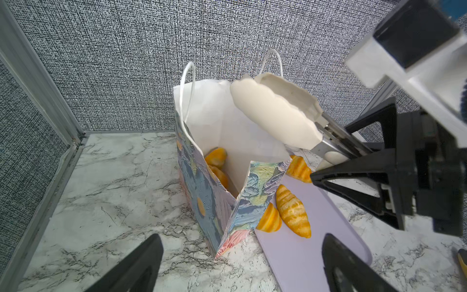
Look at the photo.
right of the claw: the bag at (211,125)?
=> no
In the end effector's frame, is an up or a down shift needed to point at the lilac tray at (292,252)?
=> down
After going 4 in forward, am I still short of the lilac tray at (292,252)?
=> yes
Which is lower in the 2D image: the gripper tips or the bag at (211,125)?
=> the gripper tips
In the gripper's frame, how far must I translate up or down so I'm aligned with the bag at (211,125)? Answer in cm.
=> down by 3.5
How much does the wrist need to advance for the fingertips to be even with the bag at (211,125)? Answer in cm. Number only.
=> 30.4
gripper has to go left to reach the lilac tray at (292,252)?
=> no
